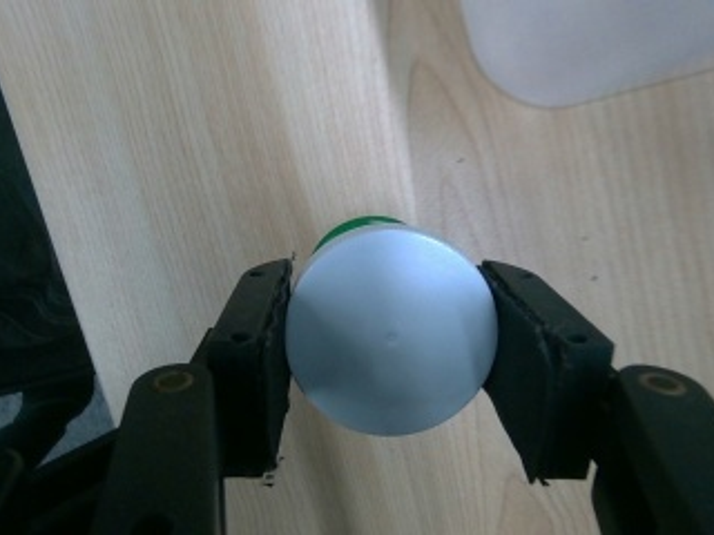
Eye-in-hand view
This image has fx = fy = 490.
1. What's the depth of the surface at (418, 440) in this frame, in centimeters?
17.3 centimeters
2. Not the pixel distance, the real one: how far is the surface at (396, 121) from the surface at (266, 157), in centimeters?
4.4 centimeters
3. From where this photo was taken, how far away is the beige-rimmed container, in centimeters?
not visible
4. Where in the image do you see the small round container, and how far from the camera (in centimeters)?
(389, 328), 8.4 centimeters
